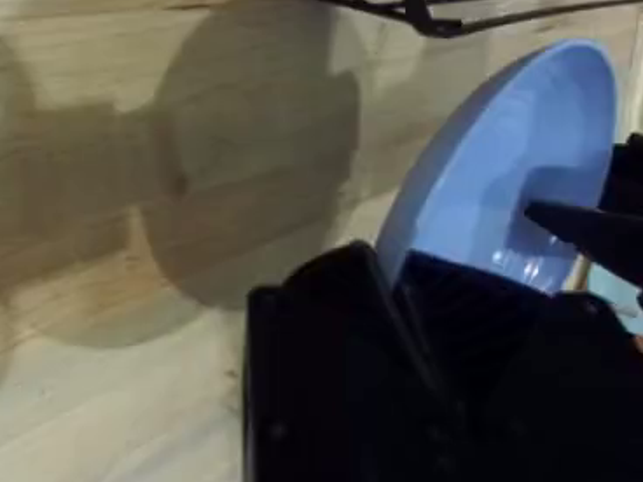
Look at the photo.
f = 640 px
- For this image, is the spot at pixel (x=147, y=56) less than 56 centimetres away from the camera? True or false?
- true
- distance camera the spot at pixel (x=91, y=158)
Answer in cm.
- Roughly 27.0 centimetres from the viewpoint.
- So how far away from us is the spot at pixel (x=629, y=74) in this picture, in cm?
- It's about 75.2 centimetres away.
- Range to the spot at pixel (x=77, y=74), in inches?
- Around 10.0 inches.
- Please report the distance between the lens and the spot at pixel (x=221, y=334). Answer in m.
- Its depth is about 0.369 metres.
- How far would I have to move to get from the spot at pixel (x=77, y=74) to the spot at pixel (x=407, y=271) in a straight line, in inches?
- They're about 6.4 inches apart.
